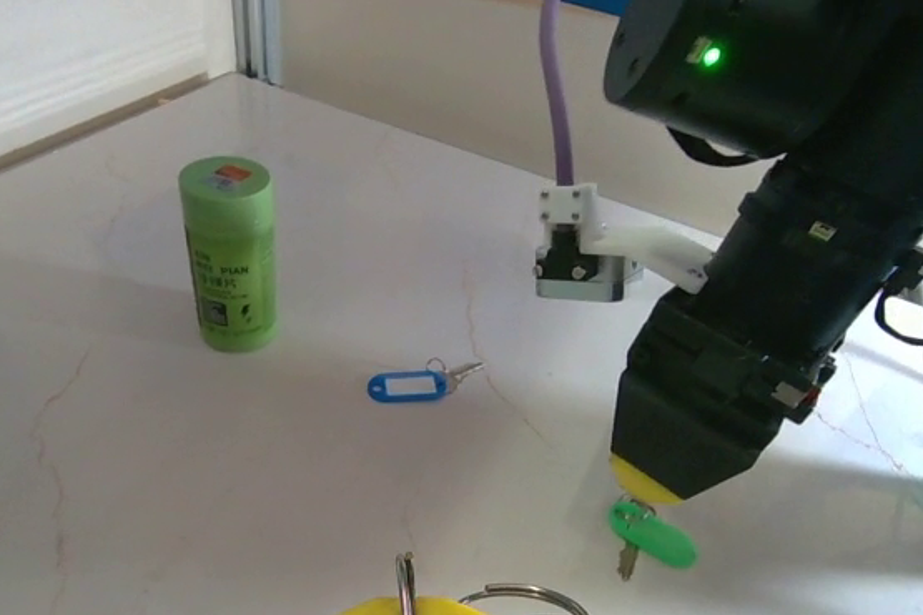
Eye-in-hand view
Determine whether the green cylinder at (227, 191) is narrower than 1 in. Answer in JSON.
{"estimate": false}
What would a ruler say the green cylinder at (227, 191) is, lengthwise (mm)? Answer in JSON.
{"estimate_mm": 114}
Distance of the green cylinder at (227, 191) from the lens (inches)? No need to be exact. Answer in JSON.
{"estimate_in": 13}
